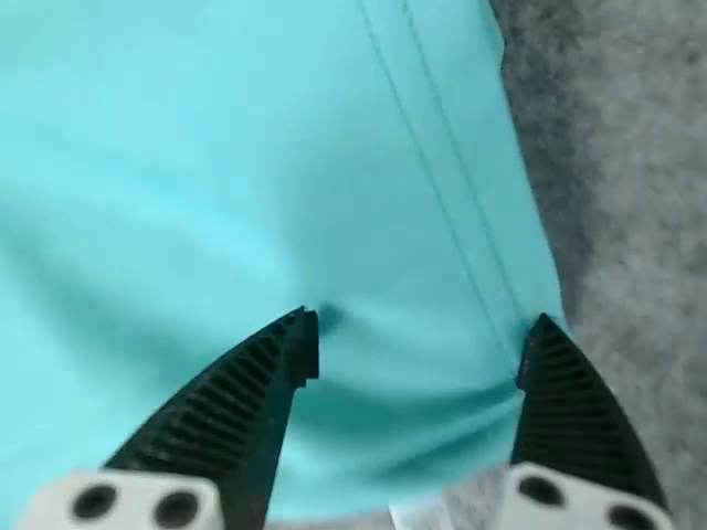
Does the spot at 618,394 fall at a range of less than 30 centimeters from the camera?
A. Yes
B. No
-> A
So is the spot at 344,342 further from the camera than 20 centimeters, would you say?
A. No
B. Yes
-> A
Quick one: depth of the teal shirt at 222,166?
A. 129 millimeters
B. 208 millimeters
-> A
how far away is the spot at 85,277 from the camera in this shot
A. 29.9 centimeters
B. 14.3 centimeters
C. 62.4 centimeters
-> B
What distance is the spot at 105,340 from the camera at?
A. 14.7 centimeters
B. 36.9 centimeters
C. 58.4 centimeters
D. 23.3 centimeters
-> A
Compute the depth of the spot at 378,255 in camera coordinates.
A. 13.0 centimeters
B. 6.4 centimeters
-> A
